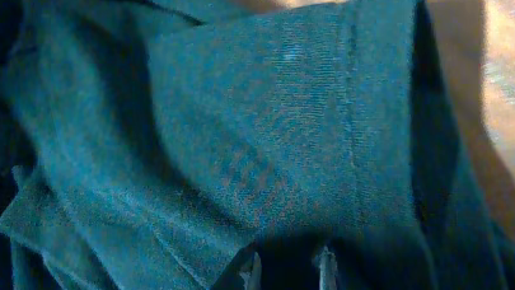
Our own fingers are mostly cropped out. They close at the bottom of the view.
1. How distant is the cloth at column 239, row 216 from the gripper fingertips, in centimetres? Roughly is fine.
~2 cm
